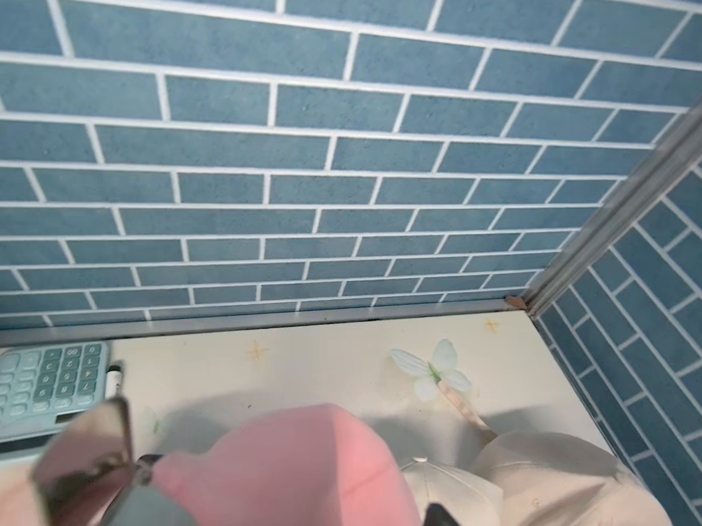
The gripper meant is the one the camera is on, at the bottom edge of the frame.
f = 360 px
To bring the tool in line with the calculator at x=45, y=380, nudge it left.
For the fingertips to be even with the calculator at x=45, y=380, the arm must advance 27.7 cm.
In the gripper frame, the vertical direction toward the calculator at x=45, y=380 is down.
